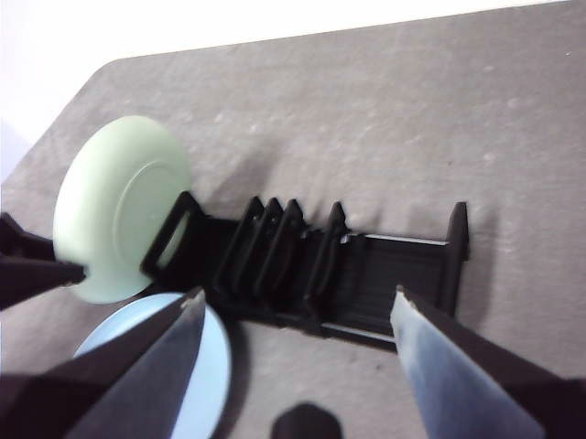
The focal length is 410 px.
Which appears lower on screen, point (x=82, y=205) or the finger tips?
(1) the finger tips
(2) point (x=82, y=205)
1
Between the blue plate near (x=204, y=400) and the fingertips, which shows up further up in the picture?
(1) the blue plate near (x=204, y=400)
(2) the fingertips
2
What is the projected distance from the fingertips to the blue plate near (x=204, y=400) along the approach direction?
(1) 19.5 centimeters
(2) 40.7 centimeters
1
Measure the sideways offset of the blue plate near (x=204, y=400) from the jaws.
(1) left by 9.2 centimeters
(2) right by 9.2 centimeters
1
